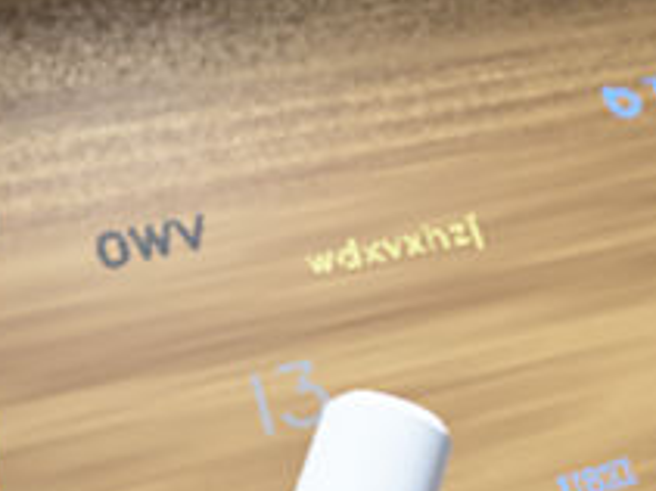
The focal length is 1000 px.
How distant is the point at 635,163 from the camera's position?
0.242m

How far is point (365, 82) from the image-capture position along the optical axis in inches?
9.71

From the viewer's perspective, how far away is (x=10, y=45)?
24.2cm

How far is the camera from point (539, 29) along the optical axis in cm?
26.0

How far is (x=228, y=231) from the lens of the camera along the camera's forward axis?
0.223m

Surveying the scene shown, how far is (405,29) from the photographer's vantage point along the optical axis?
256 mm

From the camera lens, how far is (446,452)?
17.9cm

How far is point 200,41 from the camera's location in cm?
24.8
